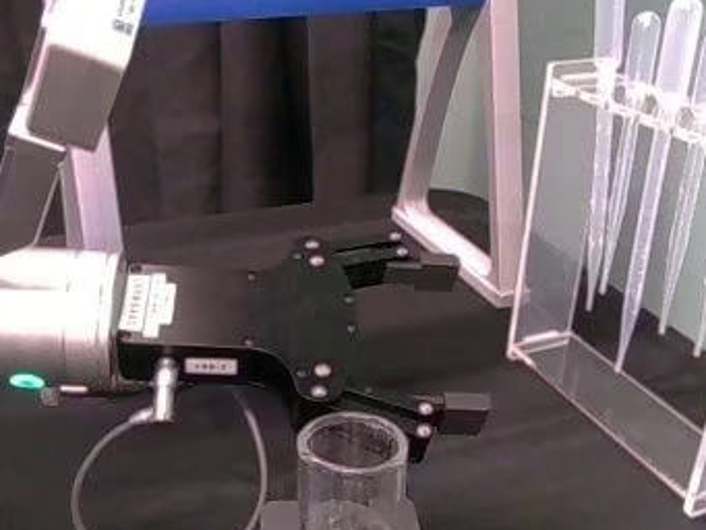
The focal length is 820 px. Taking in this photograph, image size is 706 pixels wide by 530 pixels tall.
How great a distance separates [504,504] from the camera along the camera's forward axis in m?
0.424

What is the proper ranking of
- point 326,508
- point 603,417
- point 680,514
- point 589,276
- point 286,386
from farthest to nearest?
point 589,276 → point 603,417 → point 680,514 → point 286,386 → point 326,508

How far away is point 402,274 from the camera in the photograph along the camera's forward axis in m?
0.381

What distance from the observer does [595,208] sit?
0.506m

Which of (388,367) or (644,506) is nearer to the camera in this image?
(644,506)

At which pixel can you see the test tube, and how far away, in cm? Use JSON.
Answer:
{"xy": [348, 495], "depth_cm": 14.1}

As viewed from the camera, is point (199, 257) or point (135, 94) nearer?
point (199, 257)

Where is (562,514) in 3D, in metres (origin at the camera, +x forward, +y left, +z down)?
(0.420, -0.104, 0.125)

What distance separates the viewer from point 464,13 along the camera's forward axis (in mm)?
600

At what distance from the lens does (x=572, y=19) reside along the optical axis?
107.1 cm

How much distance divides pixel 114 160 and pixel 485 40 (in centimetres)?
67.3

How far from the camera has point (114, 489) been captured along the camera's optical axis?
16.52 inches

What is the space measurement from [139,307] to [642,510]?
10.72 inches

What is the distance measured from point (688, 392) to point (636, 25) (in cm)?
22.7

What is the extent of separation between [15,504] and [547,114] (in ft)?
1.181

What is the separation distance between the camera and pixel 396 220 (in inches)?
28.82

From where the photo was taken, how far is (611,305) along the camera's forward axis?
0.586 meters

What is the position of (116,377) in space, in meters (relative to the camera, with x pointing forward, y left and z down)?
(0.332, 0.098, 0.047)
